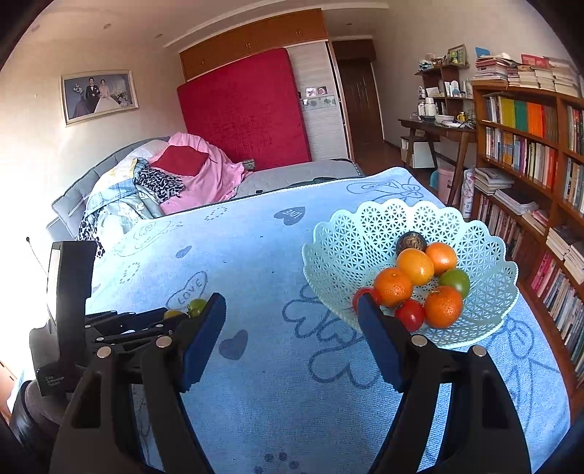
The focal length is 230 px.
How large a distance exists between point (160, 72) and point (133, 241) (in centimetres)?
329.3

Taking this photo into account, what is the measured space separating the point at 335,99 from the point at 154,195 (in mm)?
2879

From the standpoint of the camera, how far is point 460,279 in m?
0.16

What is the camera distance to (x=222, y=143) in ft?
9.72

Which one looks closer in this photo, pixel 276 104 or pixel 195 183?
pixel 195 183

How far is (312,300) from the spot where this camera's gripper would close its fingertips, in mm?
115

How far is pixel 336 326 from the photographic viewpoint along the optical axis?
200 mm

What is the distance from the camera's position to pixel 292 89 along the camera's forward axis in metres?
2.47

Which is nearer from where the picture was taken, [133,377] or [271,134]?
[133,377]

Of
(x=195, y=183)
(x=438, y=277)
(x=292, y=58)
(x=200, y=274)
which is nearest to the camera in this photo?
(x=438, y=277)

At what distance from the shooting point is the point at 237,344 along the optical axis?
0.680 feet

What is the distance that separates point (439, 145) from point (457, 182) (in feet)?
3.93

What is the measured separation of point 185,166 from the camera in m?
1.63

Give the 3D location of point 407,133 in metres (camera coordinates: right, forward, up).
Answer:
(1.971, 3.078, 1.760)

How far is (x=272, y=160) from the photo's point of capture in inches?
117.14

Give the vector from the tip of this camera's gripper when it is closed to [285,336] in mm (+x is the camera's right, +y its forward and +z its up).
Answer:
(-4, 76, -58)

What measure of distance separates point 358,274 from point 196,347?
201 mm

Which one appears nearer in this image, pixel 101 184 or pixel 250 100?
pixel 101 184

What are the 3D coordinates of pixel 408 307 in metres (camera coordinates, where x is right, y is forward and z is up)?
(0.098, 0.161, -0.057)

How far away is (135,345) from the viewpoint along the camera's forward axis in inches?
4.99

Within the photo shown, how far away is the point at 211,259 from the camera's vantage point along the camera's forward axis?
35.4 cm

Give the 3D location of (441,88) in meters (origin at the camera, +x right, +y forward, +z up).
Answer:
(1.596, 1.544, 1.593)

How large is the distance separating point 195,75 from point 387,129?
3.96 meters

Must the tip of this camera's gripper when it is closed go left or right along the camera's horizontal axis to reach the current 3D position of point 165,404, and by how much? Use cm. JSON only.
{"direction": "left", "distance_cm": 3.7}

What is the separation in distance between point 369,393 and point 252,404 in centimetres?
9.5

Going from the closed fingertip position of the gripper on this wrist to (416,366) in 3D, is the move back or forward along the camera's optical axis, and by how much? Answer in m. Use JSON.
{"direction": "back", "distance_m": 0.069}

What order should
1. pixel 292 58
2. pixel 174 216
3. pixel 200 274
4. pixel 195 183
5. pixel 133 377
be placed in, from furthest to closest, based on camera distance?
pixel 292 58 → pixel 195 183 → pixel 174 216 → pixel 200 274 → pixel 133 377
